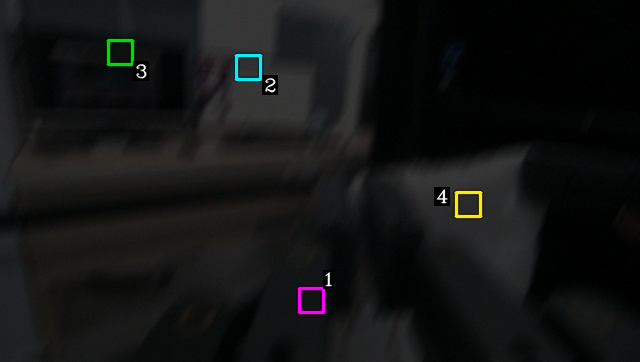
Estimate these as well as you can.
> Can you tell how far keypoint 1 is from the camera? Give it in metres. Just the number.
0.055
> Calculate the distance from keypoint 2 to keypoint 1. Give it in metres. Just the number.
1.676
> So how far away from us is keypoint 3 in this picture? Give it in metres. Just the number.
1.358
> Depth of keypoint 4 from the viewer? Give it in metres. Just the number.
0.161
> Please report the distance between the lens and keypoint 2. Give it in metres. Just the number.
1.589
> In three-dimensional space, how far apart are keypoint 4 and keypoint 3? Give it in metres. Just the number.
1.603
